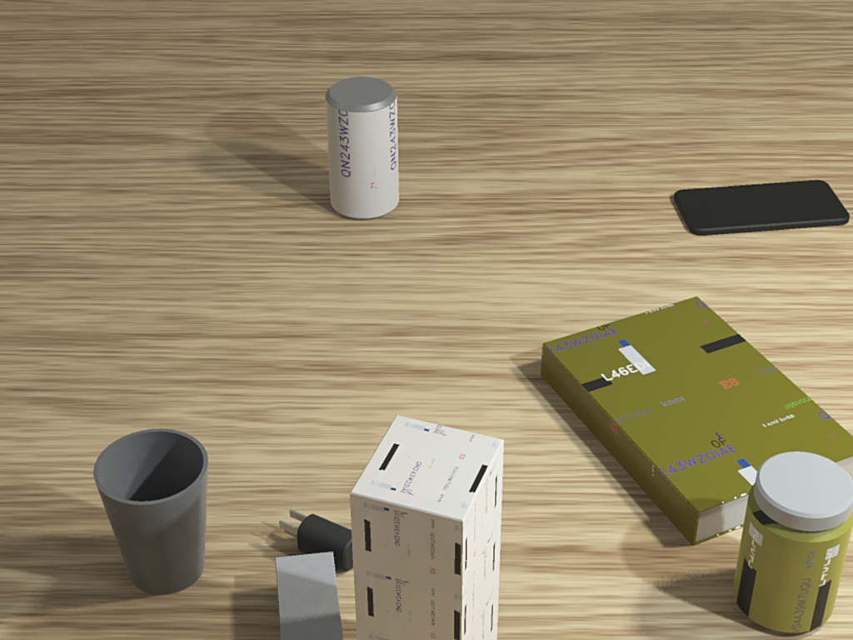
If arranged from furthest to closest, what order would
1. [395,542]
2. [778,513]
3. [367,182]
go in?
[367,182] > [778,513] > [395,542]

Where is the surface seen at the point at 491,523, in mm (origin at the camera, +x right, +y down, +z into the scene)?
(38, 119, 843)

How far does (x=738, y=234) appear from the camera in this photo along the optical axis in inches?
53.29

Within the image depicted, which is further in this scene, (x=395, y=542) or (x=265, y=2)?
(x=265, y=2)

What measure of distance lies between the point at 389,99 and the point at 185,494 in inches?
20.14

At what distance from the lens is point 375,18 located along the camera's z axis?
1749 millimetres

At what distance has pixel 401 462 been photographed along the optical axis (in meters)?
0.812

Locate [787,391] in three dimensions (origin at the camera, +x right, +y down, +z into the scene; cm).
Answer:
(27.8, 5.5, 111.2)

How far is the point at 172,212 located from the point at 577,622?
628 mm

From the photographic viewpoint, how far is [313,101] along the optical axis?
5.170 feet

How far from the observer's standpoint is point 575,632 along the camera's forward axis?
37.75 inches

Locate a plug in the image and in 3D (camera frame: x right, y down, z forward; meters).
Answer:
(321, 537), at (-0.072, 0.150, 0.996)

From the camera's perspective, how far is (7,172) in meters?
1.454

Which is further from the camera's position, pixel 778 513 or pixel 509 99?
pixel 509 99

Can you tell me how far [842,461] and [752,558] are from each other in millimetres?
159

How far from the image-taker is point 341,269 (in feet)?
4.297

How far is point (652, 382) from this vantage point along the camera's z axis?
112.2 cm

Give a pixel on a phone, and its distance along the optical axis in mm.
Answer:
[760,207], 1376 mm

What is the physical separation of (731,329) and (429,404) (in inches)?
10.04
